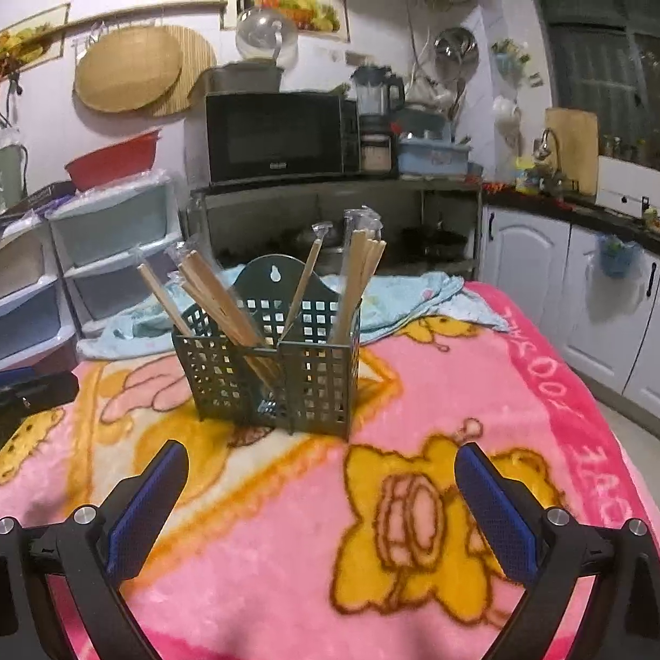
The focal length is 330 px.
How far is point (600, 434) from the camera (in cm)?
26.9
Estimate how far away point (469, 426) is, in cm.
31.5
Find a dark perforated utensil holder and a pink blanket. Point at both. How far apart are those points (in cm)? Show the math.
Dark perforated utensil holder: at (313, 398), depth ≈ 30.4 cm
Pink blanket: at (304, 563), depth ≈ 20.8 cm
Difference in the image plane ≈ 11.3 cm
Depth difference = 30.4 - 20.8 = 9.6 cm
Distance = √(difference in the image plane² + depth difference²) = √(11.3² + 9.6²) = 14.8 cm
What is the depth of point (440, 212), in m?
1.45
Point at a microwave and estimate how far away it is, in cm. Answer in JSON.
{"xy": [241, 137], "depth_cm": 69.7}
